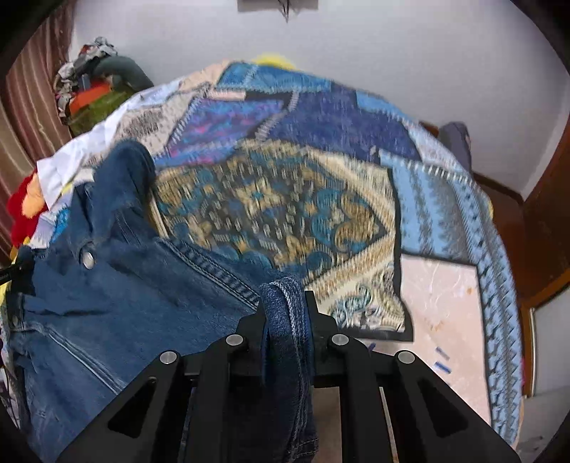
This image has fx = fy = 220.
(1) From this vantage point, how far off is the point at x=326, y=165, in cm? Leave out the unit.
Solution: 20.3
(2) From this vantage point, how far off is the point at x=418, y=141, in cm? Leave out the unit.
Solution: 26.8
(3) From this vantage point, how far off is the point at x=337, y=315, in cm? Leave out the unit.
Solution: 13.2
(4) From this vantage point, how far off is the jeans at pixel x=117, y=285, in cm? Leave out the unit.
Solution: 12.9
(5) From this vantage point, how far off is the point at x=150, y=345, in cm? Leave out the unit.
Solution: 10.6
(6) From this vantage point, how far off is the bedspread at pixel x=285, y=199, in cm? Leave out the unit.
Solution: 17.0
